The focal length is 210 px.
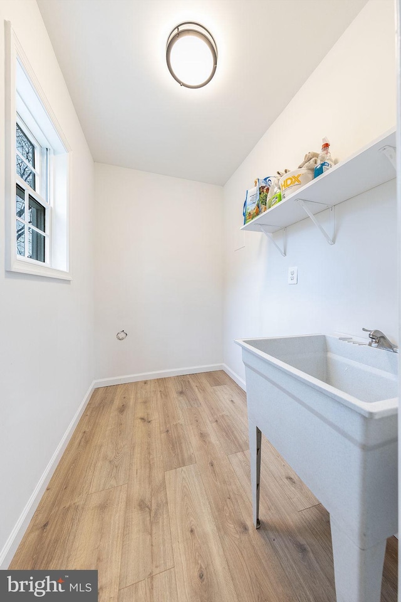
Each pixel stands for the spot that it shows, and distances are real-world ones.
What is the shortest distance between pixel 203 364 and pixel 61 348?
5.85 ft

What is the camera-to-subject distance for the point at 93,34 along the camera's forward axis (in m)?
1.20

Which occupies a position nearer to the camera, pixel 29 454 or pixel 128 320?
pixel 29 454

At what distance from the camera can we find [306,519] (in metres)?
0.98

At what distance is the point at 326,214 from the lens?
1.26 meters

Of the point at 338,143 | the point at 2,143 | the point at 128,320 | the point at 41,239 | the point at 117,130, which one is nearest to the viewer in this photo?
the point at 2,143

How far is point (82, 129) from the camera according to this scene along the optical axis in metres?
1.89

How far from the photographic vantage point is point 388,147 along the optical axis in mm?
751

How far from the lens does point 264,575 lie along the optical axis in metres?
0.78

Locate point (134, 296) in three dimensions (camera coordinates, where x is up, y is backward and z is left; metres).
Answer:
(0.05, -2.52, 0.80)

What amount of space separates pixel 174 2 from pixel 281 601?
102 inches

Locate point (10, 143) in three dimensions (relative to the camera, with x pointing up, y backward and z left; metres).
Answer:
(0.64, -0.85, 0.78)

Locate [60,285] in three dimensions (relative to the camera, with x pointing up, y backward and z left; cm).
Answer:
(10, -143, 95)

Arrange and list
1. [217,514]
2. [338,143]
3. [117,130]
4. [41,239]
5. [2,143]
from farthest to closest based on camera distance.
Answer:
[117,130] → [41,239] → [338,143] → [217,514] → [2,143]

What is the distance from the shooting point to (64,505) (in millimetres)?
1049

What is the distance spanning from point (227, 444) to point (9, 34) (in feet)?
7.76

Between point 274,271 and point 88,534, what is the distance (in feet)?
6.21

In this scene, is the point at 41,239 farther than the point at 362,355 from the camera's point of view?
Yes

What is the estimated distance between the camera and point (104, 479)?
3.92ft

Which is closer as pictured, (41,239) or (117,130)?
(41,239)

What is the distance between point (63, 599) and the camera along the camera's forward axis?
0.71 m

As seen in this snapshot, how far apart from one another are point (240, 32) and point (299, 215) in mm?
1065

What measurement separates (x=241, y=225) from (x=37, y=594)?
2.67 metres
